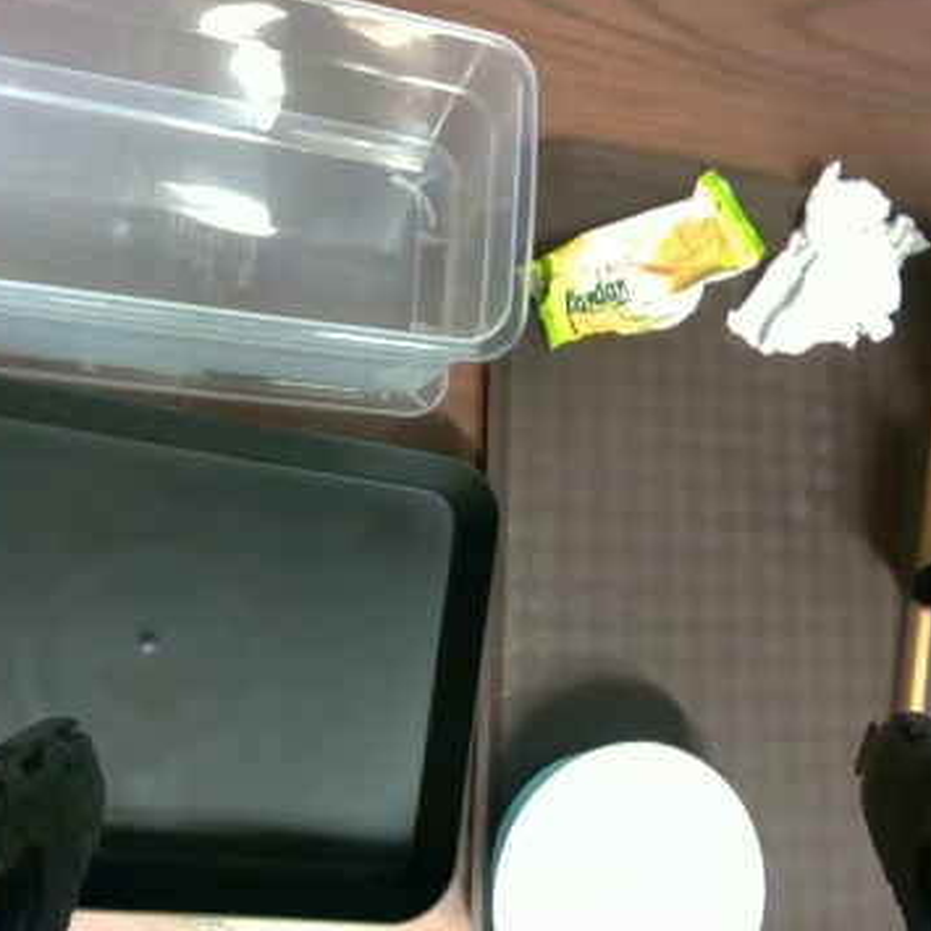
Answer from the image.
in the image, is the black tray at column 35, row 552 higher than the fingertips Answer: Yes.
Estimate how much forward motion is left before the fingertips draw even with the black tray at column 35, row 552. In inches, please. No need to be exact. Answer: Around 9 inches.
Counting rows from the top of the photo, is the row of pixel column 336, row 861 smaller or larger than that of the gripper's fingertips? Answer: Larger.
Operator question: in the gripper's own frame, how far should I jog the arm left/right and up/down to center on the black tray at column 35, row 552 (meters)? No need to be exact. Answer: Left: 0.18 meters; down: 0.12 meters.
